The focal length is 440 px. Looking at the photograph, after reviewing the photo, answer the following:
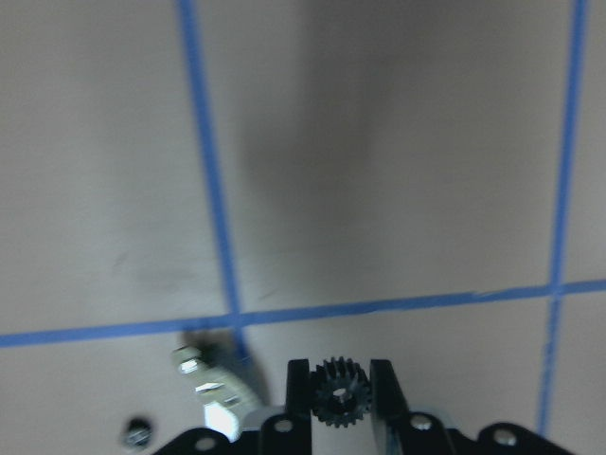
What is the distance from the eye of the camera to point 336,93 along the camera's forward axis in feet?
0.895

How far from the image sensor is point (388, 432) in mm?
121

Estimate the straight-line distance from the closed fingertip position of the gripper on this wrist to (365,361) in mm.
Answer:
182

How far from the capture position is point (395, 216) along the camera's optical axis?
0.301 metres

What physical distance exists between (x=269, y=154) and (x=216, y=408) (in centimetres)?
18.4

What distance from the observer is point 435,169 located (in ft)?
0.965

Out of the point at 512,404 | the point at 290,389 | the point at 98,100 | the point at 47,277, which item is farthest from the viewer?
the point at 512,404

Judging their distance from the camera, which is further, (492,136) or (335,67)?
(492,136)

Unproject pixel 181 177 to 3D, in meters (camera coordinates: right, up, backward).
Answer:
(-0.079, 0.033, -0.278)

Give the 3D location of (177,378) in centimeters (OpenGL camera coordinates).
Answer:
(-9.4, -10.9, -32.1)

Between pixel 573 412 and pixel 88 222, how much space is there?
409 mm

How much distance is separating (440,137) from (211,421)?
25.8cm

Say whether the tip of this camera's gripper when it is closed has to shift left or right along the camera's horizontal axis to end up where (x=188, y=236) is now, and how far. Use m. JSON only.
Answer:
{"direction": "left", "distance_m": 0.090}

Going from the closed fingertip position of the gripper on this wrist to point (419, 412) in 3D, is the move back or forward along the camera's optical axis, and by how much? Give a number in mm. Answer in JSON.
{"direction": "back", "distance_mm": 44}

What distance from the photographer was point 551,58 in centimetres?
28.0

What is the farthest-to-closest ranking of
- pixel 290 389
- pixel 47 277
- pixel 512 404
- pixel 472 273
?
pixel 512 404 → pixel 472 273 → pixel 47 277 → pixel 290 389

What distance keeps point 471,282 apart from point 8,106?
0.322 metres

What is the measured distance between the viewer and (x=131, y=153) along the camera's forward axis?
0.888 feet

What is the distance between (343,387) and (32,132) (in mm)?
236

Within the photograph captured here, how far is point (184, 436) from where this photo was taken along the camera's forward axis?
0.107 meters

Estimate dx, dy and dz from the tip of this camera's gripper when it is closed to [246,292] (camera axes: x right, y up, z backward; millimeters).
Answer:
(-54, 13, -146)

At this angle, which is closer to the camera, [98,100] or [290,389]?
[290,389]

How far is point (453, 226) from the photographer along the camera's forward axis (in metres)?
0.308

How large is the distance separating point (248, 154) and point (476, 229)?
0.167m

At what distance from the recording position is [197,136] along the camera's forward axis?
272 mm

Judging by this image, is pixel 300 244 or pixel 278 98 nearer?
pixel 278 98

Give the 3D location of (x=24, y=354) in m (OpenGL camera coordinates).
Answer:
(-0.195, -0.087, -0.304)
